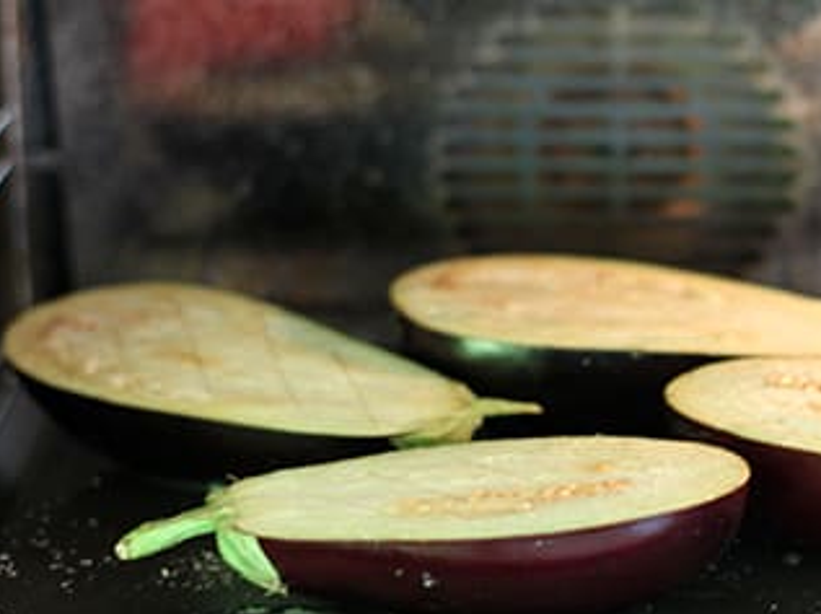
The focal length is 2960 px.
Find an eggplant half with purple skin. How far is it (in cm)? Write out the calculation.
Pixel: (480, 524)
Edge pixels: (117, 545), (739, 514)
Apparent size = sqrt((739 - 117)^2 + (545 - 514)^2) = 623 px
Physical size ≈ 21.0 cm
Depth = focal length * physical size / apparent size = 2960 * 21.0 / 623 = 99.8 cm
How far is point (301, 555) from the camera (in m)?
0.989
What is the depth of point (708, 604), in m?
1.039
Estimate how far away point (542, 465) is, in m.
1.035
